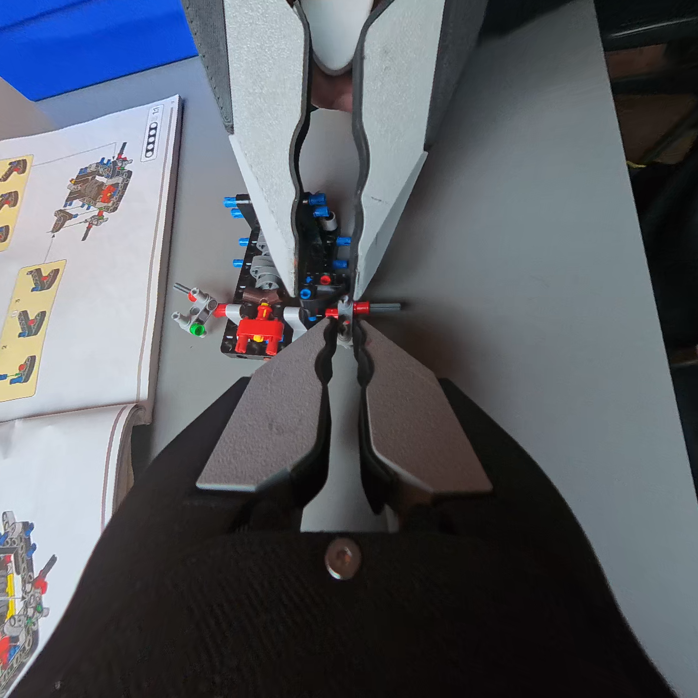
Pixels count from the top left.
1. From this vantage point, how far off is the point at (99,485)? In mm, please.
Around 147 mm.
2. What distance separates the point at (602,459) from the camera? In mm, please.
Around 129 mm.
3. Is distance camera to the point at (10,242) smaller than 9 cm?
No.
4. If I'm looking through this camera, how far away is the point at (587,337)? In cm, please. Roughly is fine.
Around 14 cm.
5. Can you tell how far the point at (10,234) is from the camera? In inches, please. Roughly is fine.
Around 9 in.
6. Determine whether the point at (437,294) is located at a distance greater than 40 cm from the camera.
No.
